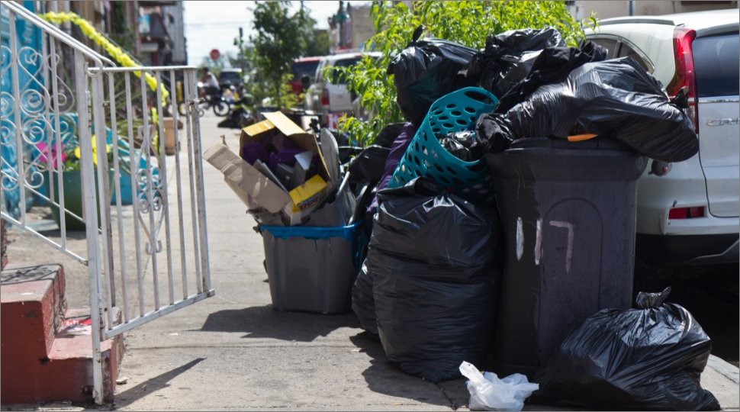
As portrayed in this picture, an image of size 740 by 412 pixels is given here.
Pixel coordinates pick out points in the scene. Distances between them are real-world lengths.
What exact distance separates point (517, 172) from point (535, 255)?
1.24 feet

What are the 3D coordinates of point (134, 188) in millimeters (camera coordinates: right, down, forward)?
(-1082, -79, 3996)

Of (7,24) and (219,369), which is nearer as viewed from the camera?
(219,369)

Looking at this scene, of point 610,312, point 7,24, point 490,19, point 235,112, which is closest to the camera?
point 610,312

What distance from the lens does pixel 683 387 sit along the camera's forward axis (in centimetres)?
365

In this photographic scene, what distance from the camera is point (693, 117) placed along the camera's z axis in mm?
4699

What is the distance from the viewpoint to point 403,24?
19.2 feet

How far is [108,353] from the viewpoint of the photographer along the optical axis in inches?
150

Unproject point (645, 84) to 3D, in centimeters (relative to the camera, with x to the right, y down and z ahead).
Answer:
(125, -55, 394)

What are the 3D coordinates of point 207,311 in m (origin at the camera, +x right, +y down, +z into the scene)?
(-1.03, 0.67, 5.55)

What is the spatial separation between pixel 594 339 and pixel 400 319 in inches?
36.5

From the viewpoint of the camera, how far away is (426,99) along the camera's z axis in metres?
4.99

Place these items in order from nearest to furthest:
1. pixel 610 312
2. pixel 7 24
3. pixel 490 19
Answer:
pixel 610 312
pixel 490 19
pixel 7 24

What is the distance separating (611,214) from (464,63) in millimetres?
1533

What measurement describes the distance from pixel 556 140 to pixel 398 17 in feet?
7.84

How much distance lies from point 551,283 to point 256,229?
2.29 m

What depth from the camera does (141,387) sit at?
13.3ft

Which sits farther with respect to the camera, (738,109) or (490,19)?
(490,19)

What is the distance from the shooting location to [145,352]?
463cm

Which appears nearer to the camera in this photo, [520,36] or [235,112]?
[520,36]

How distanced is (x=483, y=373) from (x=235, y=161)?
6.61 feet

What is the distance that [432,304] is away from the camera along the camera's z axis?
13.2 feet

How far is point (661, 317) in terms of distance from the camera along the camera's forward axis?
3.71 metres
